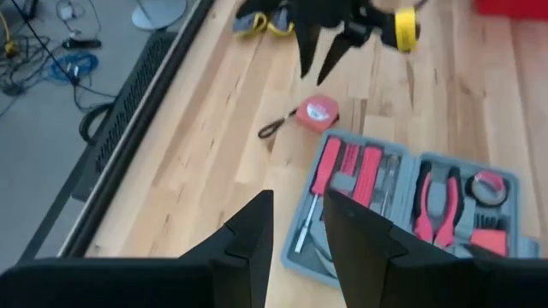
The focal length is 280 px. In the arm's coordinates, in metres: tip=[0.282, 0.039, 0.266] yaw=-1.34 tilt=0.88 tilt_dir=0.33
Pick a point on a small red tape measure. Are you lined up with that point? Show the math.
Small red tape measure: at (321, 112)
Where the gripper would land if it went straight down: (309, 281)
Error right in the picture ≈ 0.033 m
Error up in the picture ≈ 0.251 m
Picture right, in the arm's axes = (cos(yaw), sin(yaw)) = (cos(-1.34), sin(-1.34)) = (0.229, -0.973)
Picture up, in the arm's axes = (-sin(yaw), cos(yaw)) = (0.973, 0.229)
Move = error right × picture right + error up × picture up = 0.033 × (0.229, -0.973) + 0.251 × (0.973, 0.229) = (0.252, 0.025) m
Goal = tip + move = (0.282, 0.039) + (0.252, 0.025) = (0.534, 0.064) m
Distance to move = √(0.252² + 0.025²) = 0.253 m
Lined up (within 0.02 m)? 0.253 ≥ 0.02, so no
